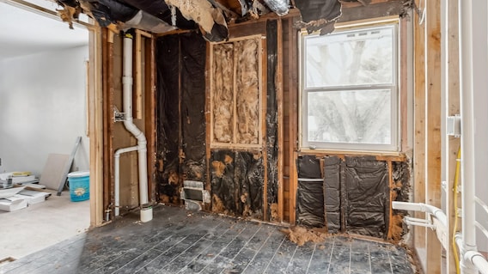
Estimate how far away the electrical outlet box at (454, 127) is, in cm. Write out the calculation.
Endpoints: (454, 115), (454, 137)
Actual size ≈ 12.2 cm
Apparent size = 137 − 115 = 22 px
Focal length ≈ 240 px
Distance = focal length × actual size / apparent size = 240 × 12.2 / 22 = 133.1 cm
